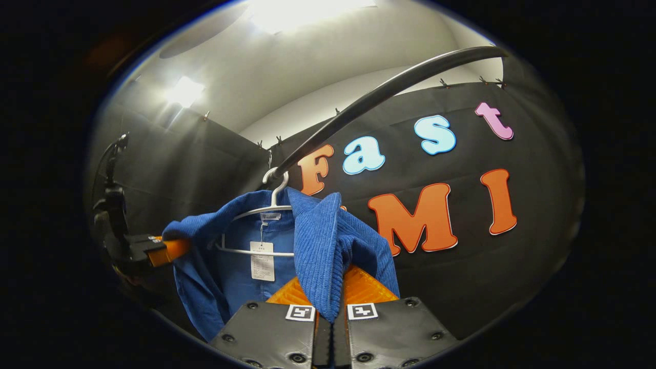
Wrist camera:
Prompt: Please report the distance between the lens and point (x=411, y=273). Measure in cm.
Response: about 56.9 centimeters

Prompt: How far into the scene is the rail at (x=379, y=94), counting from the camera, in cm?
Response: about 14.2 centimeters

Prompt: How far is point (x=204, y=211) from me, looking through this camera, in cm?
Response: about 79.5 centimeters

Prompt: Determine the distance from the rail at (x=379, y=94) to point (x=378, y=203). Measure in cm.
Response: about 67.8 centimeters

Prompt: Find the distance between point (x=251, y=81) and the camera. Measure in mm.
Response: about 1599 millimeters

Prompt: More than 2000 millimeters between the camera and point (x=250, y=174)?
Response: no

